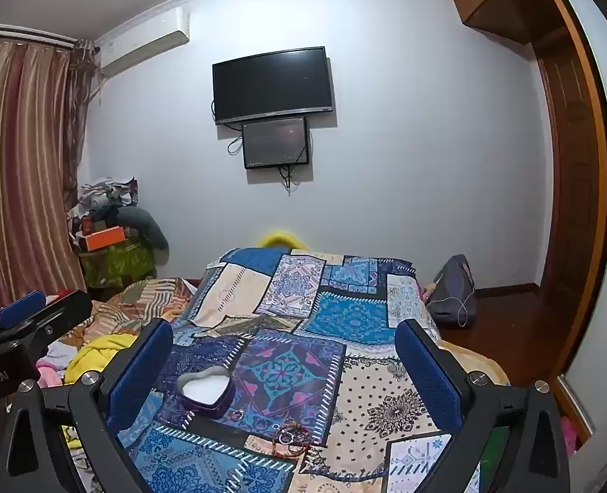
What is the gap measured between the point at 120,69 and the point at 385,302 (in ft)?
8.276

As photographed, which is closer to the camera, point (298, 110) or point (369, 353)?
point (369, 353)

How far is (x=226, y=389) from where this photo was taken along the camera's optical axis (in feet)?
1.208

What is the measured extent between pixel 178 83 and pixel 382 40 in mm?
1428

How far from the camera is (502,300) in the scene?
1575 millimetres

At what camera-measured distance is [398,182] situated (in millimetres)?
1529

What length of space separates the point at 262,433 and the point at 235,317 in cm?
45.6

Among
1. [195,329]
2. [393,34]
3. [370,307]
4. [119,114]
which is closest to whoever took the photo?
[195,329]

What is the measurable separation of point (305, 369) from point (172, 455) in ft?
0.914

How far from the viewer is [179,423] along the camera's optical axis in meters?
0.320

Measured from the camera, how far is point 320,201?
162.0 cm

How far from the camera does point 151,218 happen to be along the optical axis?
5.317ft

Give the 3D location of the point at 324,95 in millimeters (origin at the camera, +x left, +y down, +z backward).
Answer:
(-140, -884, -1373)

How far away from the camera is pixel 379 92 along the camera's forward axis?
4.529 ft

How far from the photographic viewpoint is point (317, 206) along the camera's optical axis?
1.631 m

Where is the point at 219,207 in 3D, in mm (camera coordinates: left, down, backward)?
(562, -263, -1699)

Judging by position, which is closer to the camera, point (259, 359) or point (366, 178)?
point (259, 359)

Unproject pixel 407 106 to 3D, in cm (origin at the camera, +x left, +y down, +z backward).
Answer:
(-65.9, -85.7, -138.4)

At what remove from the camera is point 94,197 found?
1.398 meters

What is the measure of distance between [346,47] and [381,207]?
1.061 m

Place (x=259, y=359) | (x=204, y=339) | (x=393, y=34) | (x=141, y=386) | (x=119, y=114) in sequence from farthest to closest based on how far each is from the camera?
(x=119, y=114) > (x=393, y=34) > (x=204, y=339) > (x=259, y=359) > (x=141, y=386)

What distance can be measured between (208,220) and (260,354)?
1.423 meters

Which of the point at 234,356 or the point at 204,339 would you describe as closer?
the point at 234,356
